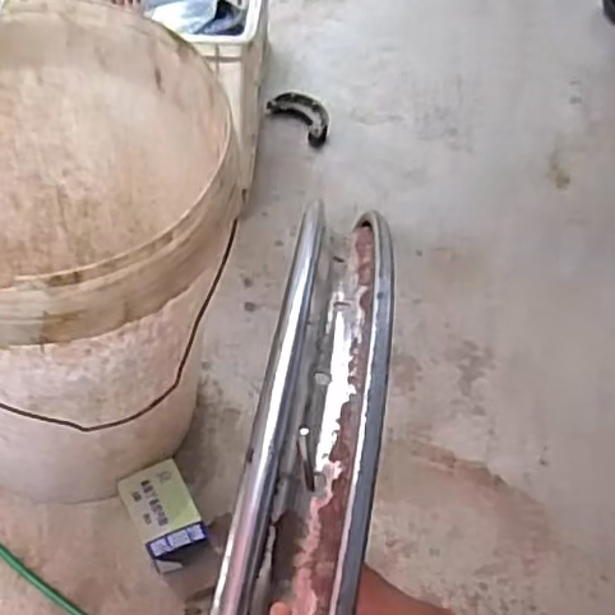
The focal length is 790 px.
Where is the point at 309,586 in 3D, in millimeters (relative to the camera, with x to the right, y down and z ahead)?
(1, 84, 231)

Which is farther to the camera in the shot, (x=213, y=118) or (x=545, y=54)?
(x=545, y=54)

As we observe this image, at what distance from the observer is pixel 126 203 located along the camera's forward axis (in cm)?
81.4

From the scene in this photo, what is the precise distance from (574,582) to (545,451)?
151mm

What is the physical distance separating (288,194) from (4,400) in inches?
22.83

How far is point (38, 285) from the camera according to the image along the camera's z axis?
0.481 m

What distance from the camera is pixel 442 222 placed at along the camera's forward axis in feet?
3.574

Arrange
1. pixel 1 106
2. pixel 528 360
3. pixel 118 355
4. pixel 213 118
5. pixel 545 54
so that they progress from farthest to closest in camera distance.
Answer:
pixel 545 54 > pixel 528 360 > pixel 1 106 > pixel 213 118 > pixel 118 355

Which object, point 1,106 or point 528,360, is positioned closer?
point 1,106

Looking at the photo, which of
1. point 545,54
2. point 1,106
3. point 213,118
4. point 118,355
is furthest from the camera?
point 545,54

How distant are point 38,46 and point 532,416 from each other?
25.06 inches

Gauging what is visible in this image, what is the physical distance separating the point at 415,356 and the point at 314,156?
0.353 metres

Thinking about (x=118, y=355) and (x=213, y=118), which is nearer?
(x=118, y=355)

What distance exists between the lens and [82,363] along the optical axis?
1.844 feet

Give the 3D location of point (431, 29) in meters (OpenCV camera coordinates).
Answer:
(0.189, -0.430, 1.360)

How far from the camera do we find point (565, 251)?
1.080 meters

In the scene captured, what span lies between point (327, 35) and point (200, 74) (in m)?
0.731

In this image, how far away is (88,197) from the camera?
81.5cm

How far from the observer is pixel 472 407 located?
2.999 ft

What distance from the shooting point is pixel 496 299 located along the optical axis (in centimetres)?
101.0

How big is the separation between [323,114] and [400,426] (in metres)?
0.490

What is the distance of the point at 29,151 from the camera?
0.763 m

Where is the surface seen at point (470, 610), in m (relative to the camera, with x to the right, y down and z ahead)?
(0.157, 0.295, 0.758)
